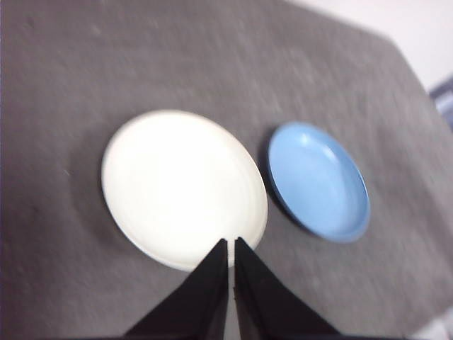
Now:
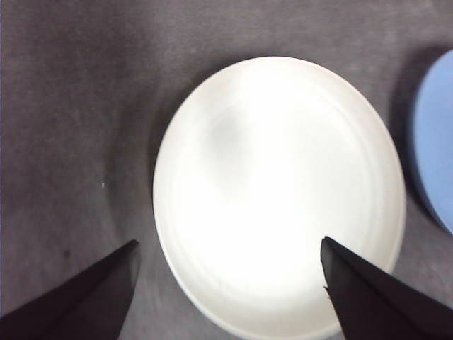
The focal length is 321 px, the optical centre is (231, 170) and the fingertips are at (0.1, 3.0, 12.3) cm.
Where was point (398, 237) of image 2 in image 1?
[263, 221]
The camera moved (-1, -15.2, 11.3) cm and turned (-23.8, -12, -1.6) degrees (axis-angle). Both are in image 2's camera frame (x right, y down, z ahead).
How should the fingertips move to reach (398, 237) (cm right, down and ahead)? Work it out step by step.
Same point in image 1: (263, 221)
Lens distortion: small
Without the rotation = (263, 221) rotated by (23.8, 12, 1.6) degrees = (336, 86)
Shift in y = 86 - 237 = -151 px
Pixels from centre = 86 - 170 = -84 px
Depth = (focal length * move down - pixels from centre * move ahead) / shift = (321 * (-15.2) - (-84) * 11.3) / (-151) = (-4879.2 - (-949.2)) / (-151) = -3930 / (-151) = 26.0 cm
Right of the camera = (x - centre x) * depth / focal length = (398 - 231) * 26.0 / 321 = 13.5 cm
Down from the camera = (y - centre y) * depth / focal length = (237 - 170) * 26.0 / 321 = 5.4 cm
Offset = (right, down, depth) - fingertips = (13.5, 5.4, 26.0) - (0.1, 3.0, 12.3) = (13.4, 2.4, 13.7) cm
Between the fingers? no
